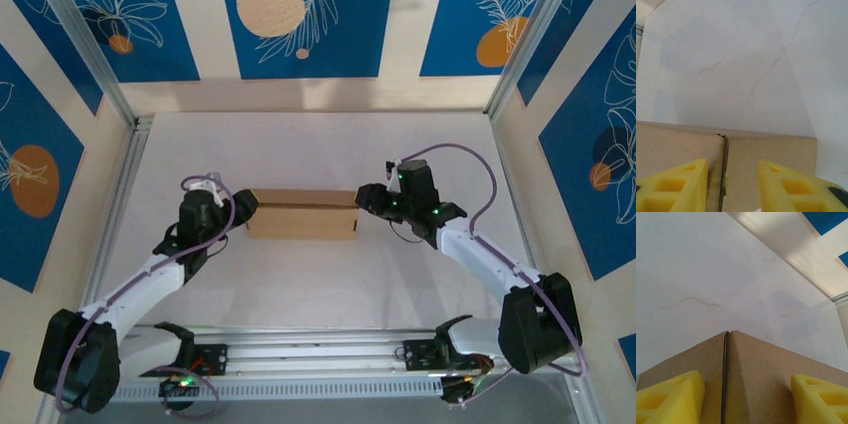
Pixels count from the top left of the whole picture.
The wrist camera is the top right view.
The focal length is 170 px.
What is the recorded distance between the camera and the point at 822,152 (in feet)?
0.692

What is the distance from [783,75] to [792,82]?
1.9cm

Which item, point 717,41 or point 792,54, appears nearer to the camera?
point 792,54

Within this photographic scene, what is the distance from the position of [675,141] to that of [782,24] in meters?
0.240

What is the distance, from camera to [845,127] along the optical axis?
20.0cm

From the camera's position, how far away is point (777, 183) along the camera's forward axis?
6.7 cm

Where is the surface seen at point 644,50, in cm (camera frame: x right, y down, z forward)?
(-36.6, -21.0, 62.7)

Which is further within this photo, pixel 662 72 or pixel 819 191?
pixel 662 72

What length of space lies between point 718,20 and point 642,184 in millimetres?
378

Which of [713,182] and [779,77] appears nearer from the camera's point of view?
[713,182]

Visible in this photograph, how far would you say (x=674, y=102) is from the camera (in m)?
0.436

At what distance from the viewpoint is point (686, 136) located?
0.367 feet

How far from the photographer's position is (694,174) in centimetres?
7.2

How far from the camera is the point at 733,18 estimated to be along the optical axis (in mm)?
343

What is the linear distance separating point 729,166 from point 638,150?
0.106 m

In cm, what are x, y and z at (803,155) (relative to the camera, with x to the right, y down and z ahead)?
(6.2, 4.9, 17.6)

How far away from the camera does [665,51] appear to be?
514mm

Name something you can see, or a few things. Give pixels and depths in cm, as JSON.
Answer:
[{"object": "box", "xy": [657, 150], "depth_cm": 13.1}]
